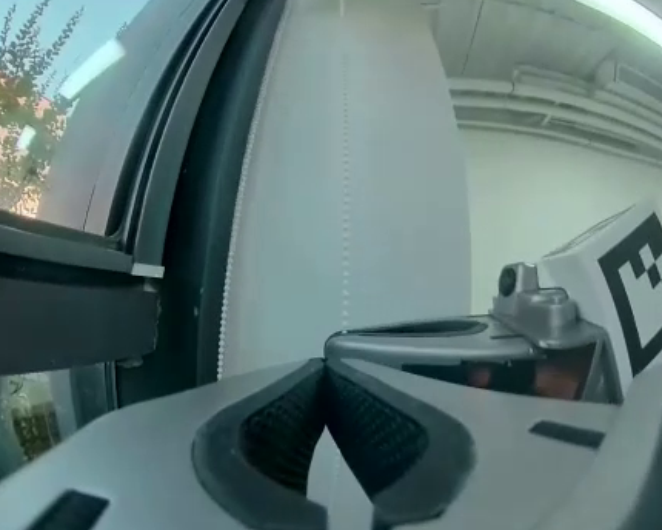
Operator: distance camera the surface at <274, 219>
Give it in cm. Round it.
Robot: It's roughly 22 cm from the lens.
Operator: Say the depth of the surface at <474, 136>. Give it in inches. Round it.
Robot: The surface at <474, 136> sits about 62 in away.
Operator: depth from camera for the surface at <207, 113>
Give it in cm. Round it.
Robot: Estimated at 21 cm.
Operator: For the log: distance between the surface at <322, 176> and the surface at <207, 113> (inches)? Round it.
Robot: ~6 in
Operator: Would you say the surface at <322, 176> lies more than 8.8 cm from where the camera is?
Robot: yes
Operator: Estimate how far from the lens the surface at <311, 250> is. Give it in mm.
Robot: Its depth is about 204 mm.
